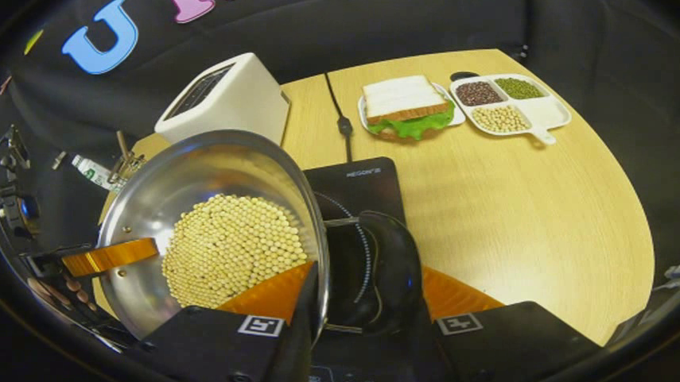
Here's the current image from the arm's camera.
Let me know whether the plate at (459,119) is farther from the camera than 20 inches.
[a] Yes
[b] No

b

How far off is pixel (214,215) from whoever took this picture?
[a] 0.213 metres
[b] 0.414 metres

a

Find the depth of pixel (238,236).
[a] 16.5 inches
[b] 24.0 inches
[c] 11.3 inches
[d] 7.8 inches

d

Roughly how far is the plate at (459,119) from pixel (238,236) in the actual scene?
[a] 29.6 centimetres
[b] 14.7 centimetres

a

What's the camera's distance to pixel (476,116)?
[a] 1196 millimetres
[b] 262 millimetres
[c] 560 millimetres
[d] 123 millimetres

b

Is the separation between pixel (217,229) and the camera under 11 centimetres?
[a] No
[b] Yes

a

